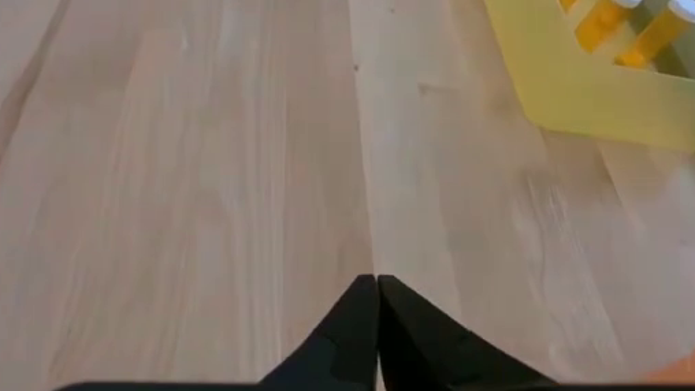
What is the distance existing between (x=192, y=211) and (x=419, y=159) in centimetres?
14.2

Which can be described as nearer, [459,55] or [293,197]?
[293,197]

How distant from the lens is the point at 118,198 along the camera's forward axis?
21.5 centimetres

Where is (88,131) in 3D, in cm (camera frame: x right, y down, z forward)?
(-13.7, -3.4, 23.0)

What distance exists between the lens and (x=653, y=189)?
12.98 inches

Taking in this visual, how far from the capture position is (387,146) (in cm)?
28.2

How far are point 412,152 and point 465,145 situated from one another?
0.137 feet

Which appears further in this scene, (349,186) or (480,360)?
(349,186)

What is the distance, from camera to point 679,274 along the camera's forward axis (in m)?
0.290

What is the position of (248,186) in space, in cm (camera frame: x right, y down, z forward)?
(-5.4, -0.5, 23.9)

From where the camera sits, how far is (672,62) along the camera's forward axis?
0.413m

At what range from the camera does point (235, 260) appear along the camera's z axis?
0.214m

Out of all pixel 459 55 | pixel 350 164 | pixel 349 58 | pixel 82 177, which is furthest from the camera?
pixel 459 55

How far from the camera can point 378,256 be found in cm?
23.7

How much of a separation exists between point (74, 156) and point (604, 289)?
0.305 meters

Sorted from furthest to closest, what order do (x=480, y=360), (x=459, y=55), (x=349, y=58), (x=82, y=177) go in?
(x=459, y=55), (x=349, y=58), (x=82, y=177), (x=480, y=360)

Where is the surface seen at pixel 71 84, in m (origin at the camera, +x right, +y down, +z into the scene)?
(-0.155, -0.062, 0.244)

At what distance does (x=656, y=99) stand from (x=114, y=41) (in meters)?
0.355

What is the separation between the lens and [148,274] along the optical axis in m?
0.199

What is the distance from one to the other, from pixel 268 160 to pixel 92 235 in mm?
98

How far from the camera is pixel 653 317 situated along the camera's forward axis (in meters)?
0.264

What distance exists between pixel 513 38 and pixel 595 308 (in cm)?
21.3
